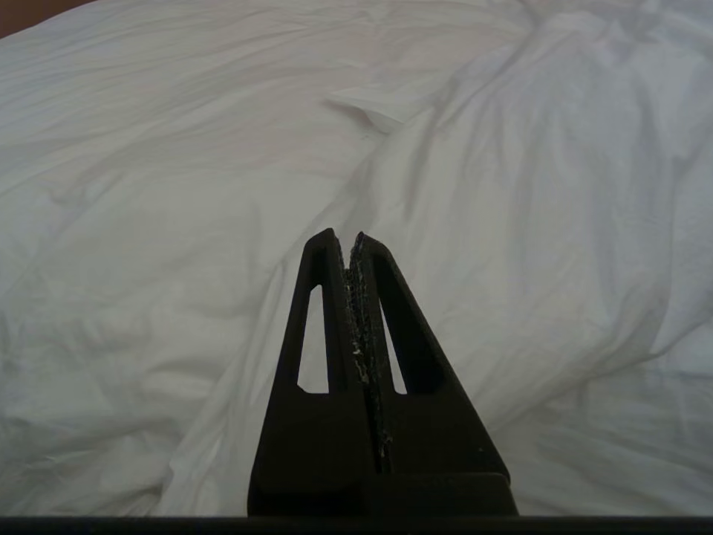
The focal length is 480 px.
The creased duvet near (96, 224) has a depth from the camera of 42.4 cm.
The point at (230, 368) has a depth from the camera of 37.3 cm.
The point at (573, 357) has a depth from the camera of 34.8 cm.
The point at (108, 241) has a depth from the camera of 41.5 cm.
The point at (679, 393) has a depth from the camera of 41.7 cm.
The point at (642, 245) has a depth from the camera of 36.1 cm.
